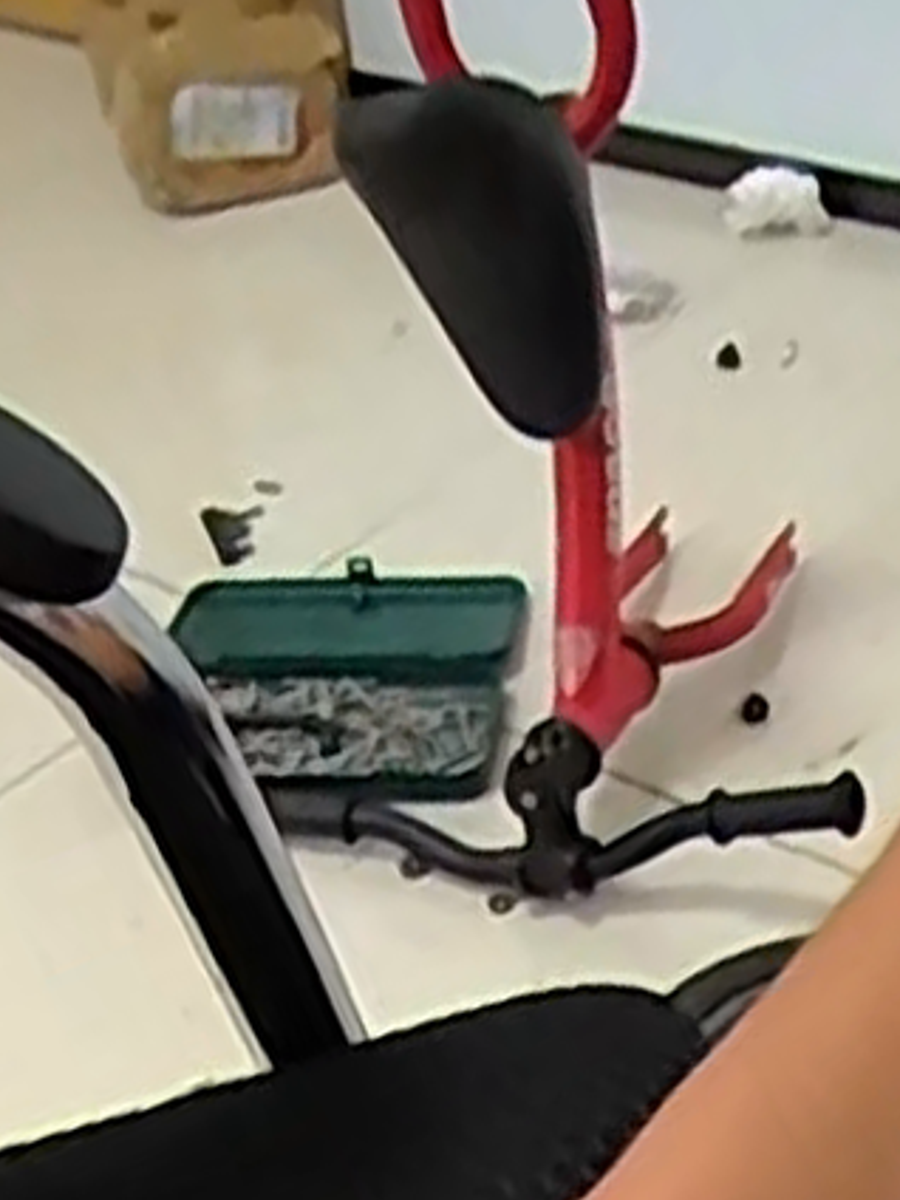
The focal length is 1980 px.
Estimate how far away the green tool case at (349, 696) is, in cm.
135.0
